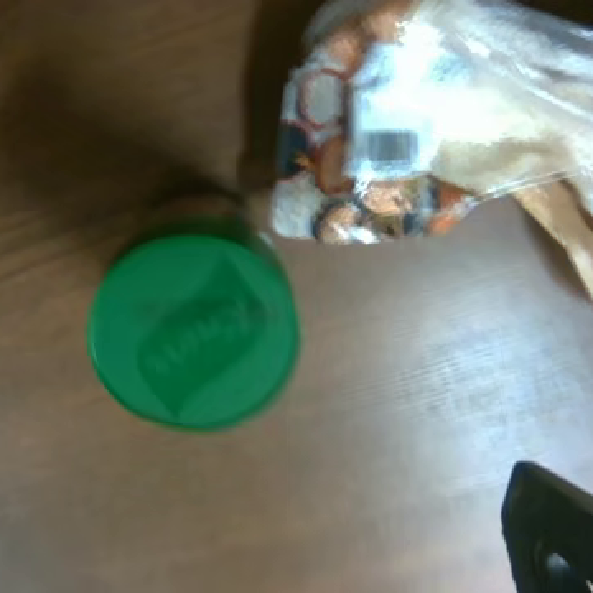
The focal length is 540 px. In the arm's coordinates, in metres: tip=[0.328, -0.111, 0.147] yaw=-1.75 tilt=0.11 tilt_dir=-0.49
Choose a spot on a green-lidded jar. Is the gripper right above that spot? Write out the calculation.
Green-lidded jar: at (193, 318)
Going straight down, the gripper lands at: (223, 334)
Gap right in the picture ≈ -0.009 m
Gap up in the picture ≈ 0.005 m
Picture right, in the arm's axes = (cos(yaw), sin(yaw)) = (cos(-1.75), sin(-1.75)) = (-0.178, -0.984)
Picture up, in the arm's axes = (-sin(yaw), cos(yaw)) = (0.984, -0.178)
Move = gap right × picture right + gap up × picture up = -0.009 × (-0.178, -0.984) + 0.005 × (0.984, -0.178) = (0.007, 0.008) m
Target = tip + move = (0.328, -0.111) + (0.007, 0.008) = (0.335, -0.103) m
Length of the move = √(0.007² + 0.008²) = 0.011 m
Lined up (within 0.02 m)? 0.011 < 0.02, so yes
